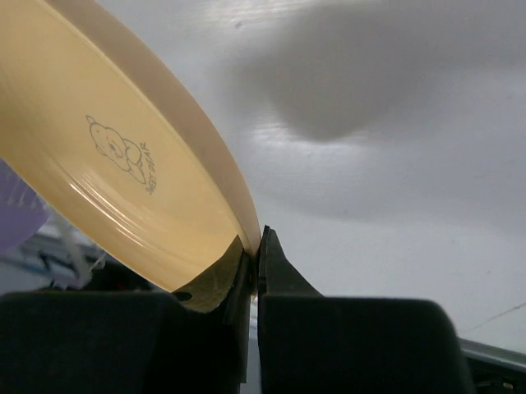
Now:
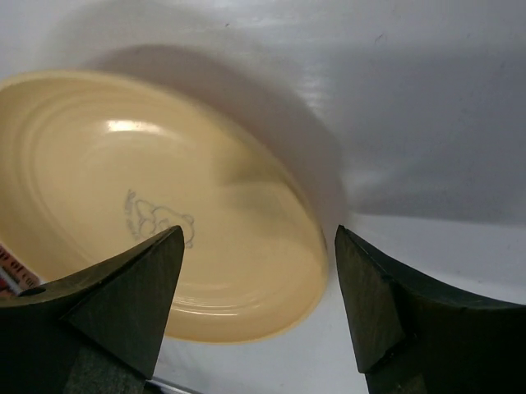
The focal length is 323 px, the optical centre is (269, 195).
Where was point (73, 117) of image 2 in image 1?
out of view
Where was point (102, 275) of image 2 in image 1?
on the gripper
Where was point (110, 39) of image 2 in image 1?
out of view
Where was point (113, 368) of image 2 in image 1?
on the gripper
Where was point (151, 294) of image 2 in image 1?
on the gripper
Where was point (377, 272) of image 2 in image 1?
on the gripper
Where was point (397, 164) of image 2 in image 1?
out of view
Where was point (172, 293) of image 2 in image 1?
on the gripper
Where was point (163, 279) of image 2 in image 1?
on the gripper
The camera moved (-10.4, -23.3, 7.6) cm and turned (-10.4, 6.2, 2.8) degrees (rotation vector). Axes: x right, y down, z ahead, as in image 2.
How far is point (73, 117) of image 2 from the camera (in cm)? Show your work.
Match in image 1: out of view, so can't triangulate
Estimated depth ≈ 15.7 cm
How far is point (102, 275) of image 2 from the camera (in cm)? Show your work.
Match in image 1: it moves with the camera, so can't triangulate
Estimated depth ≈ 8.8 cm
